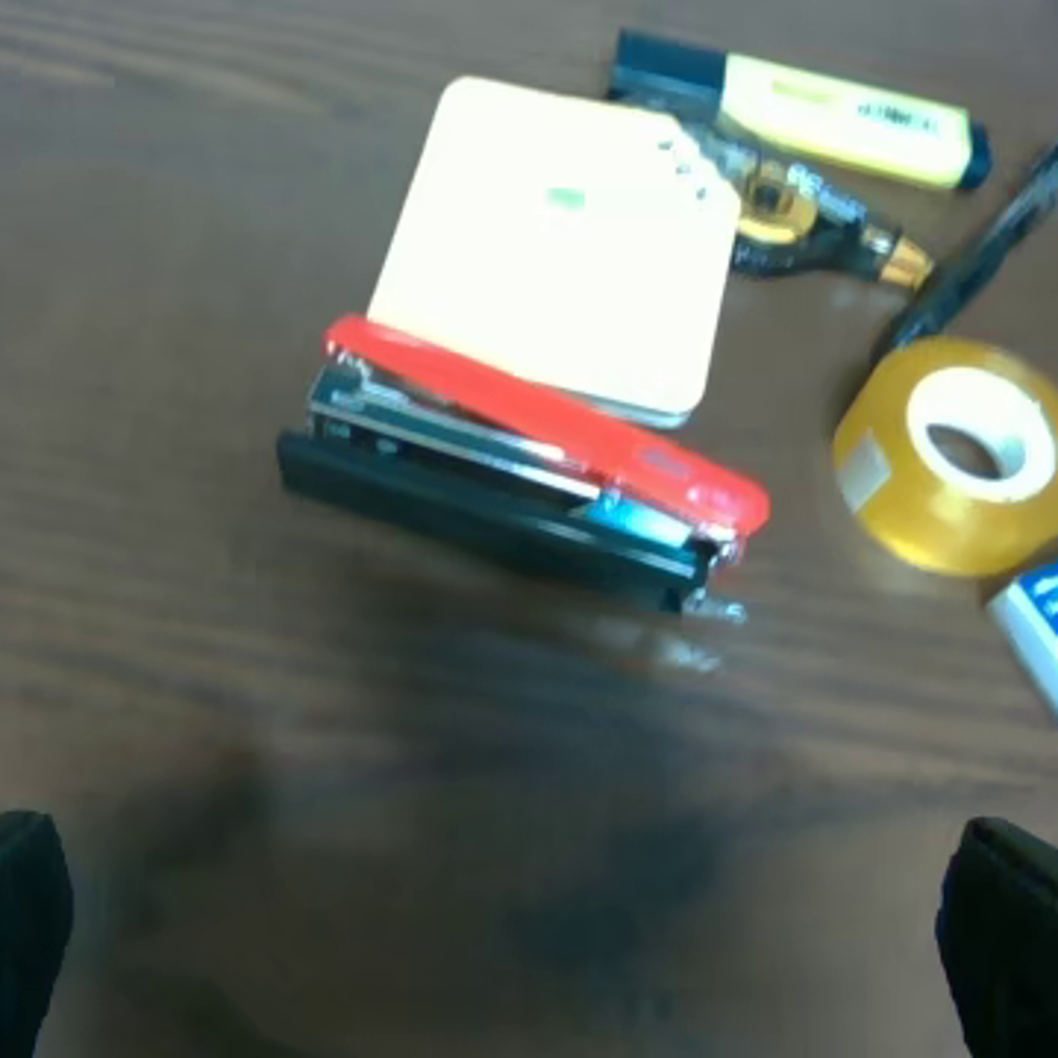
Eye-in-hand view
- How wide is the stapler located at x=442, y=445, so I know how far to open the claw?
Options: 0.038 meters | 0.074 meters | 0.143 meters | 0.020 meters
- 0.038 meters
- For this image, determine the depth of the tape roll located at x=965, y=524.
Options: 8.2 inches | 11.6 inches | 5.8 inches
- 8.2 inches
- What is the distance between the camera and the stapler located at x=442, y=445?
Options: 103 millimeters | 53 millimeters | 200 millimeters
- 200 millimeters
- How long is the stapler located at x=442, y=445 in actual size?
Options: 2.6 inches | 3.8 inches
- 3.8 inches
